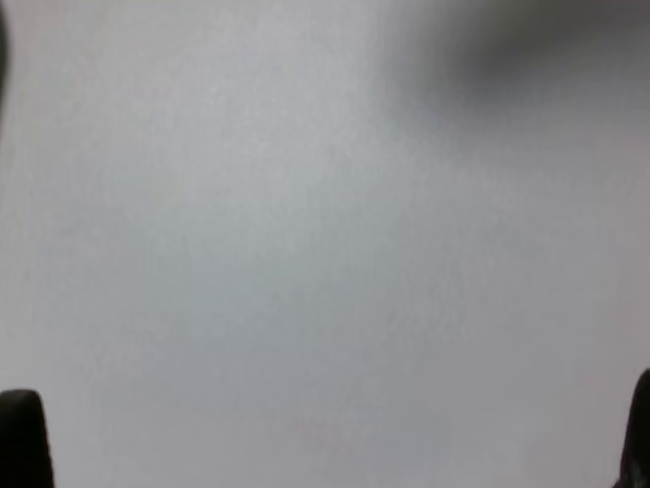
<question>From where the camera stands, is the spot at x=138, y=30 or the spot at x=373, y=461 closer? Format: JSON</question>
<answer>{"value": "spot at x=138, y=30"}</answer>
